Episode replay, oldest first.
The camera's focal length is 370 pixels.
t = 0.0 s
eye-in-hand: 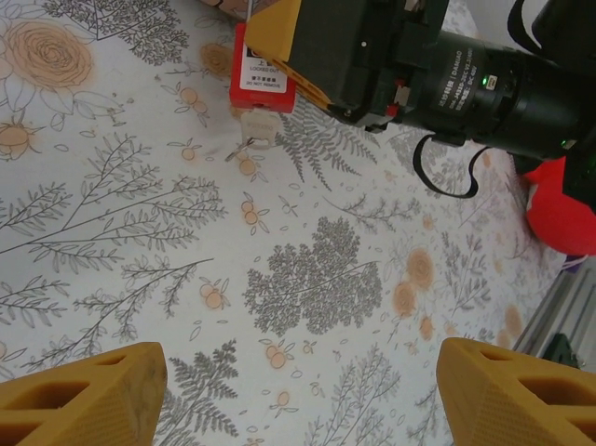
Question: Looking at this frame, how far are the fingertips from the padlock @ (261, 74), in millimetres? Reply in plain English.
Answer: From the end effector fingertips to the padlock @ (261, 74) it is 172 mm.

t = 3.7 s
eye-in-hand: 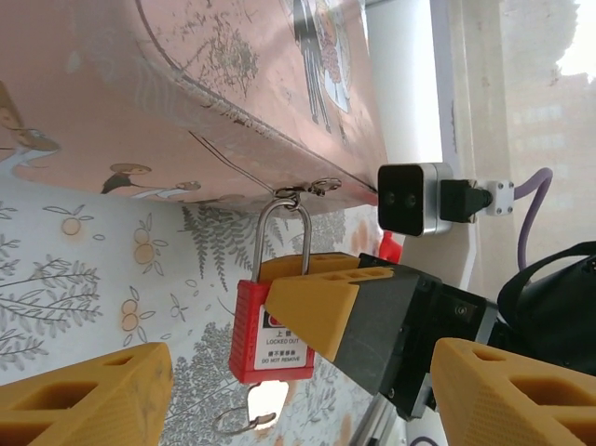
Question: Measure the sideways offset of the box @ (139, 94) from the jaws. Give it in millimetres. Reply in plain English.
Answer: The off-center distance of the box @ (139, 94) from the gripper centerline is 38 mm left.

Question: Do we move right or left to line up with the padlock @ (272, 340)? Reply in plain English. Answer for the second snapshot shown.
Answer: To grasp the padlock @ (272, 340), the jaws have to slide left.

